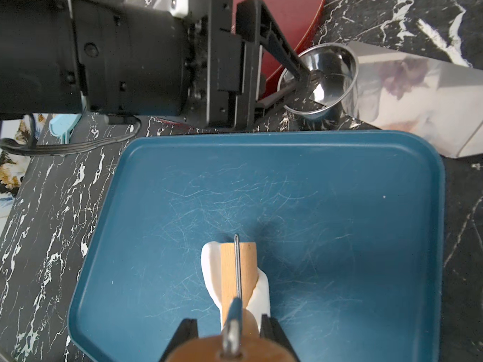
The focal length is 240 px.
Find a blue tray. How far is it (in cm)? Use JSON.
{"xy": [335, 200], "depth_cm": 21.0}
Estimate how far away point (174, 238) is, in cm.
28.6
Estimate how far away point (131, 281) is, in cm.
30.1
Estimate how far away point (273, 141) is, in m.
0.258
